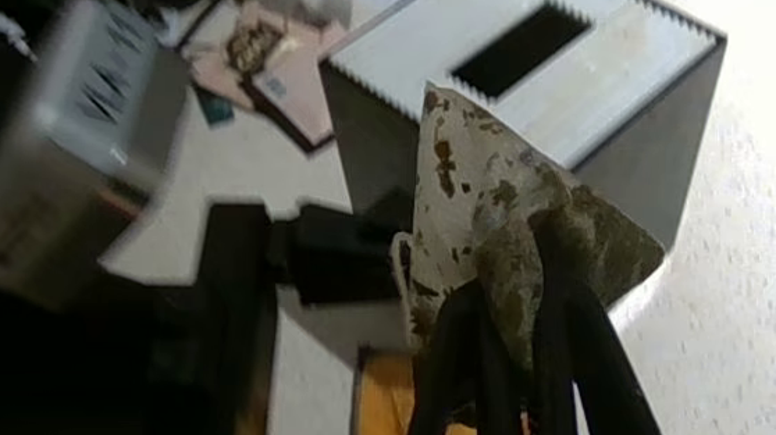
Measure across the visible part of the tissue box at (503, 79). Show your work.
Physical span ≈ 18.3 cm
Endpoints: (325, 58), (709, 105)
Apparent span = √((709 - 325)² + (105 - 58)²) = 387 px
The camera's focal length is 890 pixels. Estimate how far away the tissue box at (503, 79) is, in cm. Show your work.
Depth = focal length · physical span / apparent span = 890 · 18.3 / 387 = 42.1 cm
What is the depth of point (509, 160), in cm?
11.3
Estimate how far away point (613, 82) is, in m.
0.397
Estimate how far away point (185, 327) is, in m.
0.213
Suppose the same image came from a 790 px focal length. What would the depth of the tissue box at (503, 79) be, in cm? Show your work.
Depth = focal length · physical span / apparent span = 790 · 18.3 / 387 = 37.4 cm
